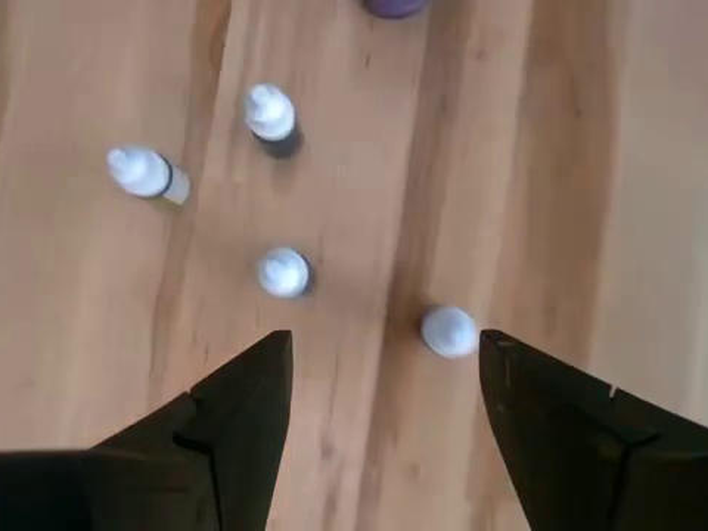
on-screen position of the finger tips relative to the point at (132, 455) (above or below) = above
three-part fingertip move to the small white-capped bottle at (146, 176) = 8.2 centimetres to the left, 2.6 centimetres up and 7.6 centimetres forward
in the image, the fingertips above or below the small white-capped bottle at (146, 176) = below
